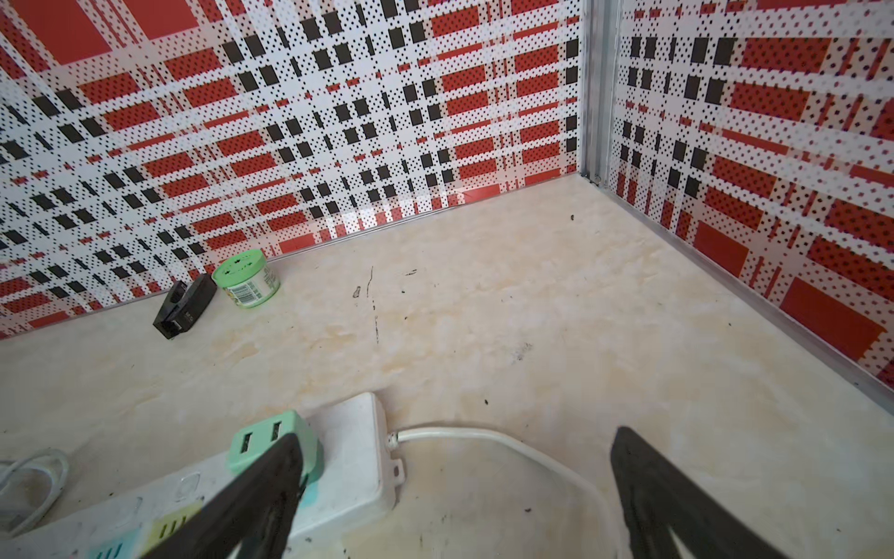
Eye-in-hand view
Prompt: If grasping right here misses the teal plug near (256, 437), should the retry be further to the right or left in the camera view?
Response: Left

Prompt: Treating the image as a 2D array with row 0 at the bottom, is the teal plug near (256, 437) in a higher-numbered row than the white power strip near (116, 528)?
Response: Yes

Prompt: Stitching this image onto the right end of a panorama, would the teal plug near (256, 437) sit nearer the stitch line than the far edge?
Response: Yes

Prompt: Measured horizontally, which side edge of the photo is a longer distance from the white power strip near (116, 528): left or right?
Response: Right

